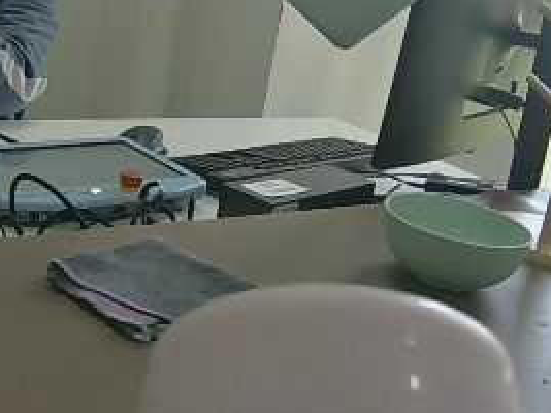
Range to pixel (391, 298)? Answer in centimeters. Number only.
10.5

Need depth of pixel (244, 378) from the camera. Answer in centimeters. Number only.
9.7

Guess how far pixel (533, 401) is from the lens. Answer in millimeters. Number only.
689

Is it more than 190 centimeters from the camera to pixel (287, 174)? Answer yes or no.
no

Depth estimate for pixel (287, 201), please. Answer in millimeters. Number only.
1120

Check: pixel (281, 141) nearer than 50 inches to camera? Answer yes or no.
no

